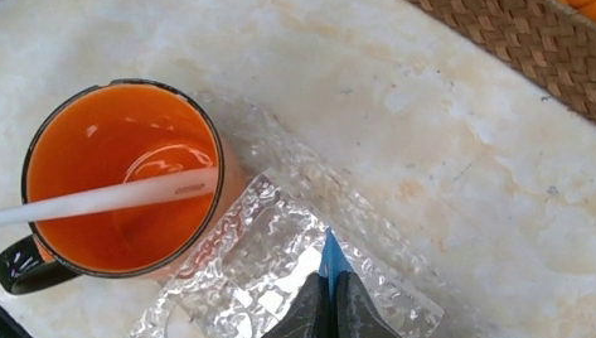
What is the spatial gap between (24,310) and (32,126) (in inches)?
4.37

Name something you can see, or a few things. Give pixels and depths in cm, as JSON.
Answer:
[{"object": "toothbrush", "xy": [42, 209], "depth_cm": 24.0}, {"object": "orange mug", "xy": [107, 143], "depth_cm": 28.3}, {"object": "tray", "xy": [250, 261], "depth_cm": 23.6}]

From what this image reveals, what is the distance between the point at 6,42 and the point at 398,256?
0.28 metres

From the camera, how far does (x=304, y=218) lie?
23.6cm

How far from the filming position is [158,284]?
1.055ft

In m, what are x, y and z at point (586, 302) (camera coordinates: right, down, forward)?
(0.167, 0.077, 0.296)

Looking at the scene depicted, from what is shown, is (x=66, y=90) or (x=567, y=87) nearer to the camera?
(x=567, y=87)

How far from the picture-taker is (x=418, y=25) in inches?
13.49

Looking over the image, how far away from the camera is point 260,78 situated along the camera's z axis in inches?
13.57

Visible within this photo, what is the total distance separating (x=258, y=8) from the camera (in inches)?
13.98

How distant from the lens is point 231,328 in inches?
9.18

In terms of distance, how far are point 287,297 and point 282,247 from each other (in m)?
0.02

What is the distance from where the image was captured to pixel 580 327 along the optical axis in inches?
11.54

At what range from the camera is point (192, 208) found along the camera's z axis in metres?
0.30

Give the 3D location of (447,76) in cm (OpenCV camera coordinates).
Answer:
(9.3, -5.7, 33.4)

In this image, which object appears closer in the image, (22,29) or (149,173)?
(149,173)

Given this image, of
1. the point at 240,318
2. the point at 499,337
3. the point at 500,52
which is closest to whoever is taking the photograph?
the point at 240,318
